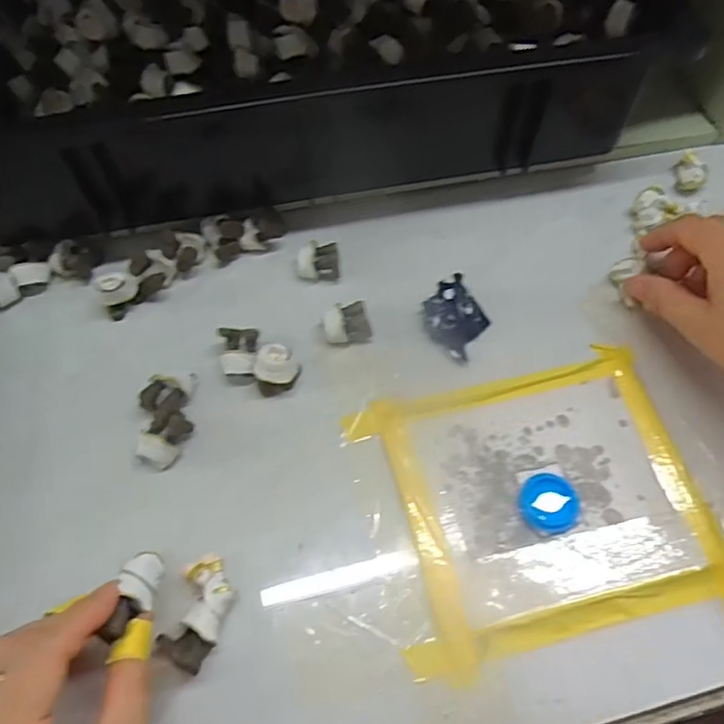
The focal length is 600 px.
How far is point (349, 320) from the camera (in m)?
0.342
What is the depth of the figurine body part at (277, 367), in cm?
33.3
